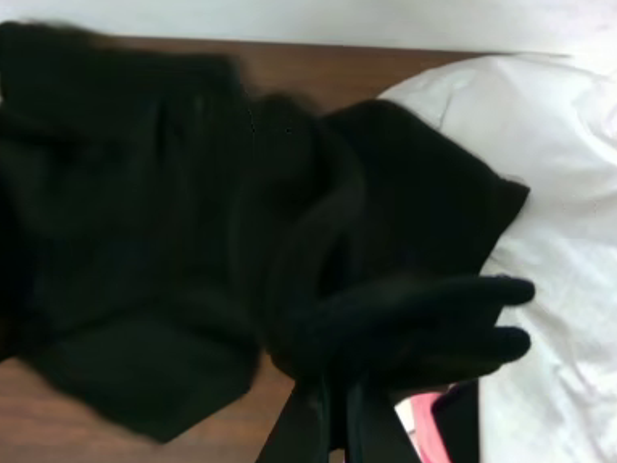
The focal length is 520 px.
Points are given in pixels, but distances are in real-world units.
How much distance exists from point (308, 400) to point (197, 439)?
0.339 meters

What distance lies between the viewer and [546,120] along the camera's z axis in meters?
0.467

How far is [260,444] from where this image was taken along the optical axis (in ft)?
1.272

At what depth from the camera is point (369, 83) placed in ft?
1.588

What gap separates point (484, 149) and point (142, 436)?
0.359 m

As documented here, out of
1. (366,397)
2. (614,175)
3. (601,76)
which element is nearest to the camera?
(366,397)

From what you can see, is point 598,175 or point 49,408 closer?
point 49,408

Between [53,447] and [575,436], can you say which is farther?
[53,447]

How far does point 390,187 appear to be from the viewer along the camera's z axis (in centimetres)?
42.3

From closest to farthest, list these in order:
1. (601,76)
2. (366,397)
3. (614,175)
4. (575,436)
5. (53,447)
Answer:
1. (366,397)
2. (575,436)
3. (53,447)
4. (614,175)
5. (601,76)

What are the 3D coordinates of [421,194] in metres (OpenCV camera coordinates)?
(0.092, -0.030, 0.420)

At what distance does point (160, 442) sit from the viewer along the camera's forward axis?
385 mm

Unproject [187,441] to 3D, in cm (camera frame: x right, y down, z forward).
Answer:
(-8.7, 15.1, 38.6)

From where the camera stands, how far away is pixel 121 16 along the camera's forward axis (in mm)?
469

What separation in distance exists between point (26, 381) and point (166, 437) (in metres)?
0.112

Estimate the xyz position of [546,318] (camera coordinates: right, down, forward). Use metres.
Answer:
(0.173, 0.063, 0.370)

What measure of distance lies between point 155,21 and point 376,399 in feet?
1.546

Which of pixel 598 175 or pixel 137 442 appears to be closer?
pixel 137 442

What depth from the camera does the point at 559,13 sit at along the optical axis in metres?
0.442

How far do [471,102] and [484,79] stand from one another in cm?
2.7

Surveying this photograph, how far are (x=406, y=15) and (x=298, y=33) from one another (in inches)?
3.95

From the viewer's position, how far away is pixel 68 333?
1.181 feet

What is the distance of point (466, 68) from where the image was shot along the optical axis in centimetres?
47.1
